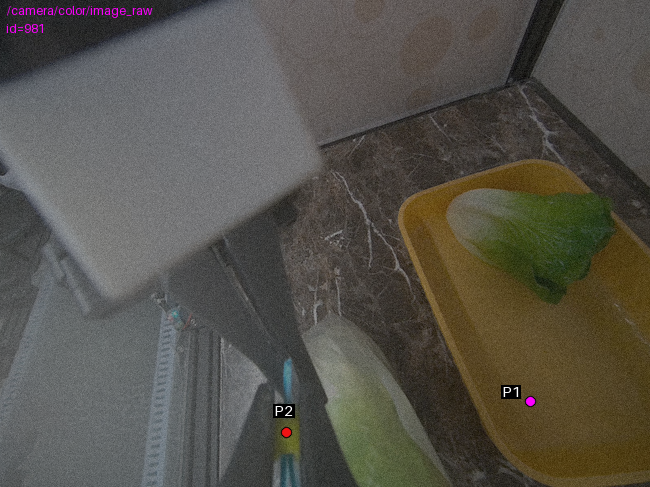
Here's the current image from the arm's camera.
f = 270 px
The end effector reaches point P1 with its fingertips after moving 12 inches to the right, 9 inches down and 6 inches forward.
